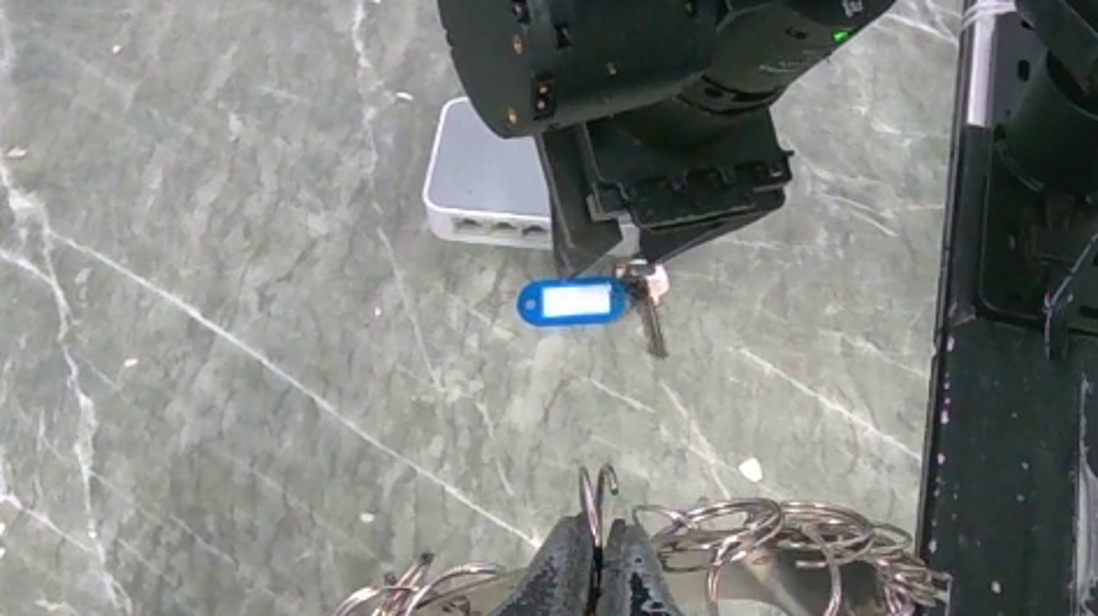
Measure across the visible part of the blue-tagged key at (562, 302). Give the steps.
Actual size: about 5.2 cm
Endpoints: (517, 305), (630, 299)
Size in the image = sqrt((630 - 517)^2 + (305 - 299)^2) = 113 px
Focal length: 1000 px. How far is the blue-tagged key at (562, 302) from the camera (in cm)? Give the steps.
Depth = focal length * actual size / size in the image = 1000 * 5.2 / 113 = 46.0 cm
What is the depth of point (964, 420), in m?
0.441
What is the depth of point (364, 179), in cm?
48.5
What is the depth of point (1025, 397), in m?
0.447
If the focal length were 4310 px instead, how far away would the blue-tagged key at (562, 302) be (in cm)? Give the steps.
Depth = focal length * actual size / size in the image = 4310 * 5.2 / 113 = 198.3 cm
